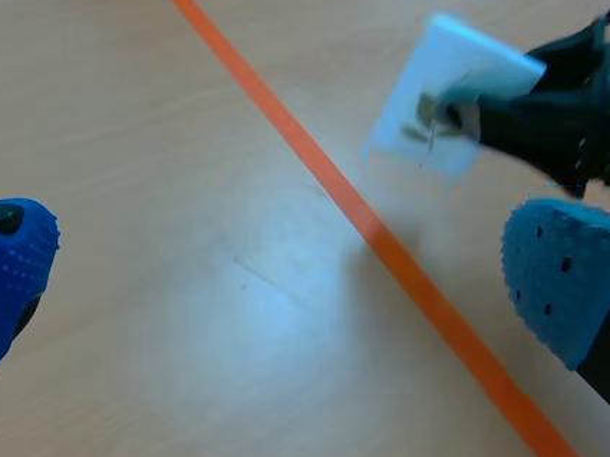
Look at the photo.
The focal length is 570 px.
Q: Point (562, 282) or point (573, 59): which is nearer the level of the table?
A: point (573, 59)
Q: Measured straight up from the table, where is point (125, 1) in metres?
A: 0.000 metres
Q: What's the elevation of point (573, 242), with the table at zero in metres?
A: 0.243 metres
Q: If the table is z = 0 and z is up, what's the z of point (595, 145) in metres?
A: 0.133 metres
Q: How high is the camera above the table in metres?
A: 0.317 metres
